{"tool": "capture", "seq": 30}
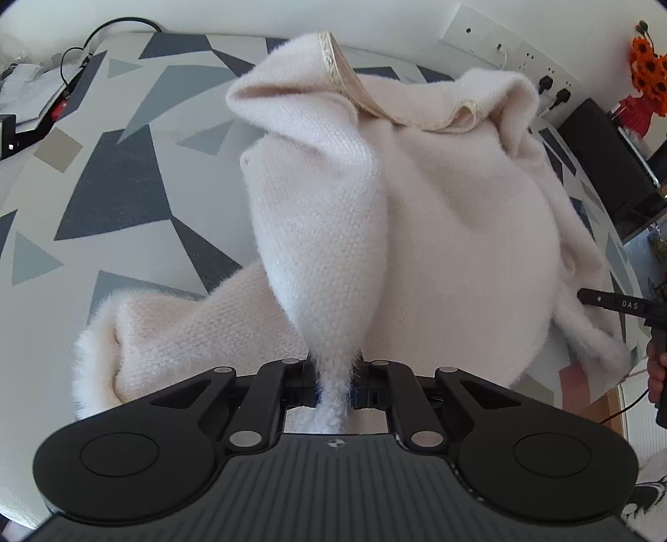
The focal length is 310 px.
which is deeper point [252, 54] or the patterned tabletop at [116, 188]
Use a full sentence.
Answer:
Between point [252, 54] and the patterned tabletop at [116, 188], the more distant from the lens is point [252, 54].
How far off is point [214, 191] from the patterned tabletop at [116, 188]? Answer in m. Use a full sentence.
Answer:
A straight line from the patterned tabletop at [116, 188] to point [214, 191] would be 0.091 m long.
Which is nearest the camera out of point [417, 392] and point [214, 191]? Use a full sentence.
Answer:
Of point [417, 392] and point [214, 191], the one in front from the camera's view is point [417, 392].
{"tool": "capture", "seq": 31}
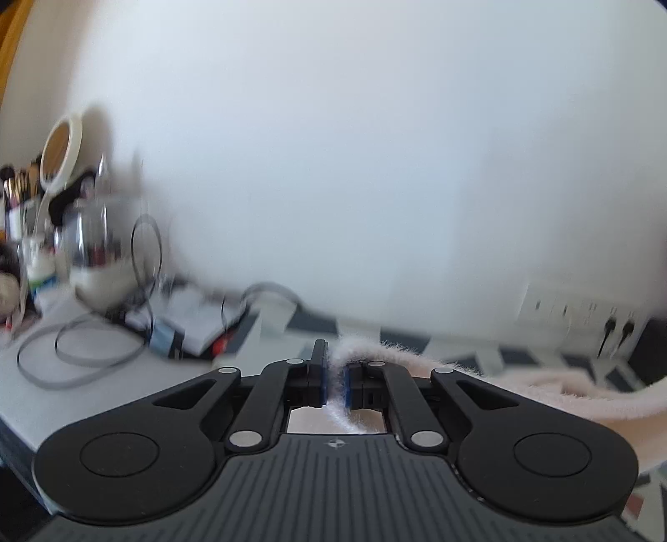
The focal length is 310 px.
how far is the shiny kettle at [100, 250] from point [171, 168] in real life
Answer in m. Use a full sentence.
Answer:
Measured point to point, point [171, 168] and the shiny kettle at [100, 250] are 0.254 m apart.
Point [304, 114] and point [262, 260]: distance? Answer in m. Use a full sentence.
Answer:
The 3D distance between point [304, 114] and point [262, 260] comes to 0.323 m.
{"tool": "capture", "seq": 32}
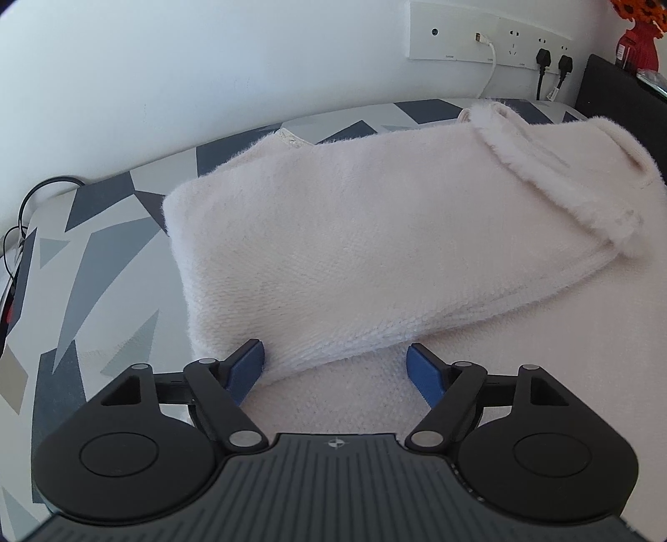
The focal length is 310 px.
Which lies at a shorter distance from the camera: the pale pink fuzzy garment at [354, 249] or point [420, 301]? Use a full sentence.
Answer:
Between the pale pink fuzzy garment at [354, 249] and point [420, 301], the lens is nearest to point [420, 301].
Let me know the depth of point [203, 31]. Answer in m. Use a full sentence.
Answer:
The range from the camera to point [203, 31] is 0.245 m.
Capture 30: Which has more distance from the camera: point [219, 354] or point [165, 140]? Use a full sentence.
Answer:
Looking at point [165, 140] and point [219, 354], the one further back is point [165, 140].
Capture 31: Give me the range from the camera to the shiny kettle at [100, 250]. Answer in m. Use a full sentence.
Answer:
The shiny kettle at [100, 250] lies at roughly 0.552 m from the camera.
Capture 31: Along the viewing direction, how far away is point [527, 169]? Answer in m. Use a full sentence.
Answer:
The distance between the lens and point [527, 169] is 0.506 m.
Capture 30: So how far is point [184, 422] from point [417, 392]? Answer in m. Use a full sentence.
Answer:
From point [184, 422] to point [417, 392] it is 0.062 m.
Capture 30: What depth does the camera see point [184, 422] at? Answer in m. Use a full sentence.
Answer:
From where the picture was taken, point [184, 422] is about 0.061 m away.
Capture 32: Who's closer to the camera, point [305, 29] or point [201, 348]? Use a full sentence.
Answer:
From the camera's viewpoint, the closer of point [305, 29] and point [201, 348] is point [201, 348].
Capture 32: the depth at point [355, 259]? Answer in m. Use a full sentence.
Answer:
The z-distance from the camera to point [355, 259] is 0.183 m.
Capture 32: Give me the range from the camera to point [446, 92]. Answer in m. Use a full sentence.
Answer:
The camera is separated from point [446, 92] by 0.400 m.
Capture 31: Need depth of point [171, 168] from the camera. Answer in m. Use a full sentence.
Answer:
Point [171, 168] appears at a camera distance of 0.628 m.
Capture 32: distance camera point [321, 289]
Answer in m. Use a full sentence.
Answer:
Seen from the camera, point [321, 289] lies at a depth of 0.170 m.
